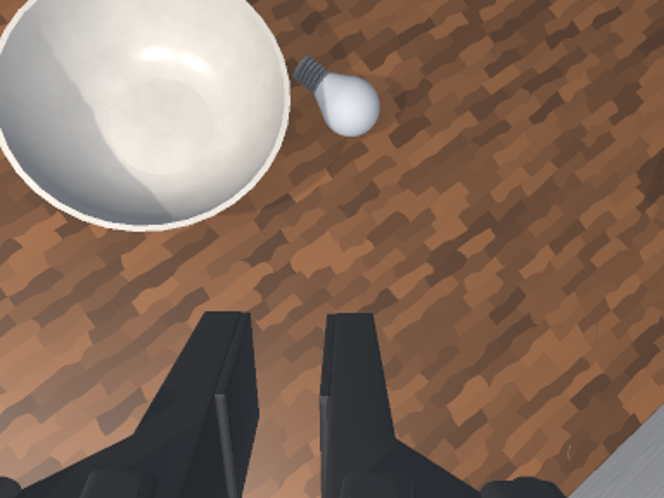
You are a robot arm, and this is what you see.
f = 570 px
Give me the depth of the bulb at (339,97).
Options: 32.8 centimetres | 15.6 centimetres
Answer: 32.8 centimetres
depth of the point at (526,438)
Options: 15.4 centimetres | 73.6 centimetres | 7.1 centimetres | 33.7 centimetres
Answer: 33.7 centimetres
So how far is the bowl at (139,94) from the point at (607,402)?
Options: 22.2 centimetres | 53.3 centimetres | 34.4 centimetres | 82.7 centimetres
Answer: 34.4 centimetres
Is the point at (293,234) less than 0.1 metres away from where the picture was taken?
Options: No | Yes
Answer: No
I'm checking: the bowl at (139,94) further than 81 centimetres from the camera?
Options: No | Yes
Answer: No
